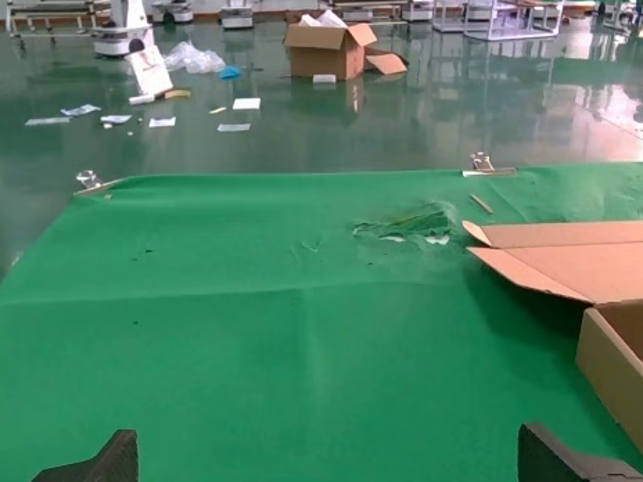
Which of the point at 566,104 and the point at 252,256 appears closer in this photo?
the point at 252,256

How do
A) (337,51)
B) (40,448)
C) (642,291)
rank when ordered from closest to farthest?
(40,448) → (642,291) → (337,51)

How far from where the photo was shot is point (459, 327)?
0.513 metres

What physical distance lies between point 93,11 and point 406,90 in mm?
3124

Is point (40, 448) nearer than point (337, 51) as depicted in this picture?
Yes

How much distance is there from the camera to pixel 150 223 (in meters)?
0.709

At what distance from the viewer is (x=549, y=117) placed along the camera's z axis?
3.214 meters

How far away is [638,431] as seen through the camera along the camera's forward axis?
38.0 centimetres

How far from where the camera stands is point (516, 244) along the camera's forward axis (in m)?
0.613

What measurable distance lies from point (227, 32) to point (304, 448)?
214.72 inches

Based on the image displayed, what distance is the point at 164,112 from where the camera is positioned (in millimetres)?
3428

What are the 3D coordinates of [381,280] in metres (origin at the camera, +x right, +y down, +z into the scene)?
(0.064, 0.042, 0.585)

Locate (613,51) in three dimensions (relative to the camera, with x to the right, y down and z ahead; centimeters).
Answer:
(241.3, -156.6, 444.3)

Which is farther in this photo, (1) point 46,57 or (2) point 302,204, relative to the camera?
(1) point 46,57

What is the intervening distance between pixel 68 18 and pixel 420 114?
3752 mm

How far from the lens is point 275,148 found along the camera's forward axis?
292.3 centimetres

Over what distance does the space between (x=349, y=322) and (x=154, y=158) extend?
2.510 meters

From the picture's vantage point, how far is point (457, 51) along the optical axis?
456.9 centimetres

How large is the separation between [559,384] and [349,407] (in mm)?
172

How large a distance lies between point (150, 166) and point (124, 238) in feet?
7.102

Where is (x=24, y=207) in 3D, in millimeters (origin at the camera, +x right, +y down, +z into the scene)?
(-1276, -146, 2288)

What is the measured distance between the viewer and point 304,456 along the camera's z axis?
39.2 cm

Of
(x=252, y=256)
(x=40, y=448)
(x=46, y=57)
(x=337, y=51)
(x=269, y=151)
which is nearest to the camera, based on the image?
(x=40, y=448)
